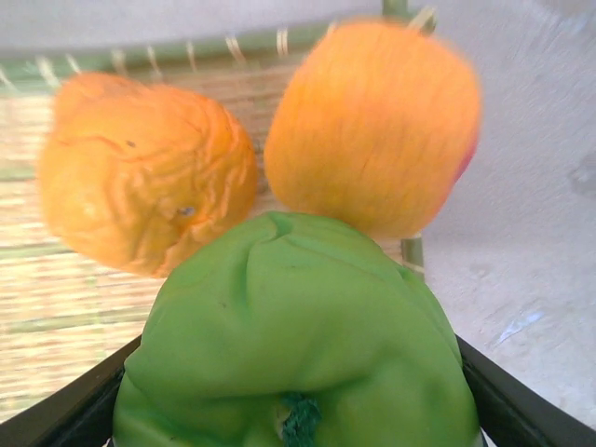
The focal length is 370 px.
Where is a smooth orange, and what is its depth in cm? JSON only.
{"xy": [373, 130], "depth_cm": 9.0}
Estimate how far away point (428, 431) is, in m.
0.063
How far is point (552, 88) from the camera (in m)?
0.161
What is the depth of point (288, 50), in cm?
15.6
